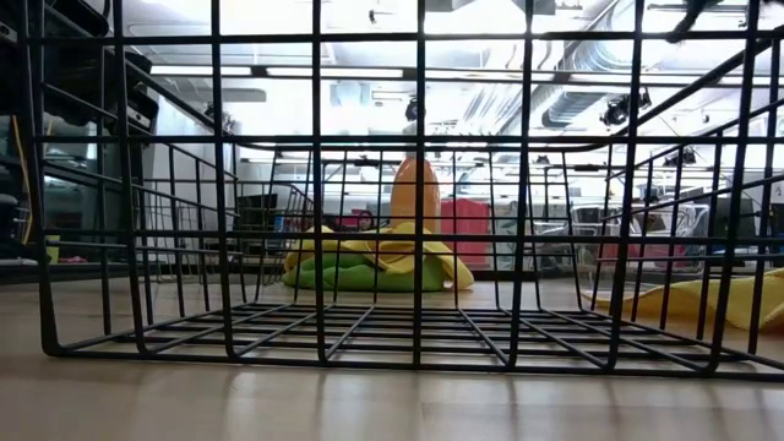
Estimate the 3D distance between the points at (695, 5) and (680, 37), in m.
0.03
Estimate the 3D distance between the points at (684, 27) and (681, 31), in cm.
0.4
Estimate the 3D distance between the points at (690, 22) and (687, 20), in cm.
0.6
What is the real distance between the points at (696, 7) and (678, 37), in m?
0.03
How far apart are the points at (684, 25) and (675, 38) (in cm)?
1.5
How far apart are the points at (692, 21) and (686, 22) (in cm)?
0.7
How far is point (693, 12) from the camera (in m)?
0.44
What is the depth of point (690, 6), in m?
0.45
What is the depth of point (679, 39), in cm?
46.2
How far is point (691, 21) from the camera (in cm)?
44.5
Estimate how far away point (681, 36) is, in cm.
45.8
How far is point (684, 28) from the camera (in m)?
0.45
